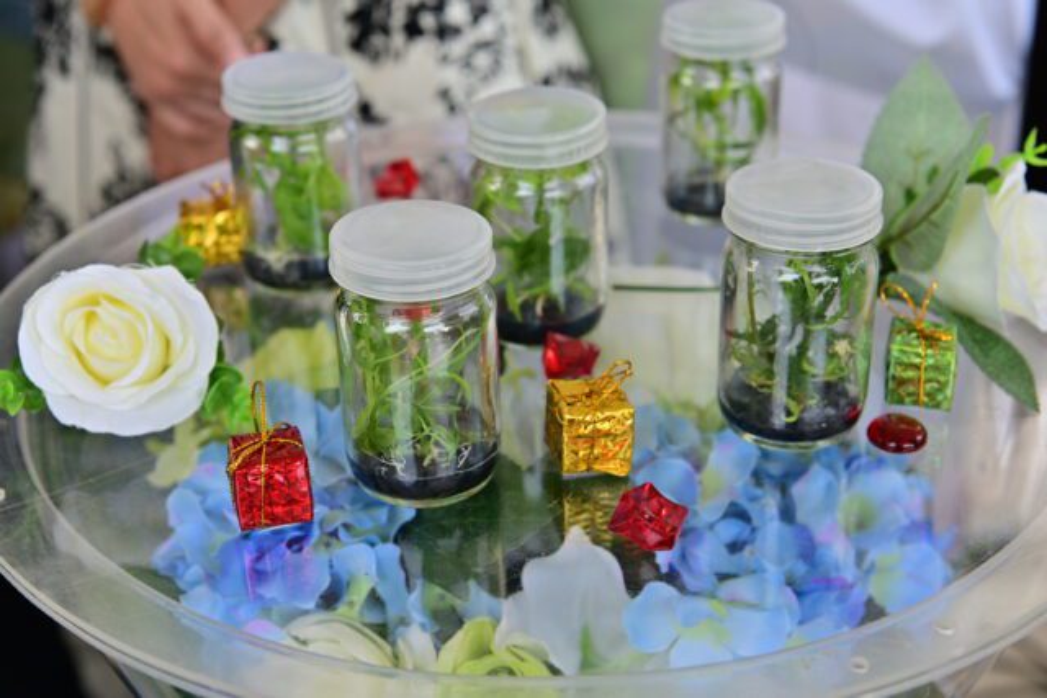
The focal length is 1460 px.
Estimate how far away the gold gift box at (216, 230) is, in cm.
105.2
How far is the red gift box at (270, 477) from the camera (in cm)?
81.3
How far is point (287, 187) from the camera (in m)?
1.015
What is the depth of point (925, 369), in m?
0.890
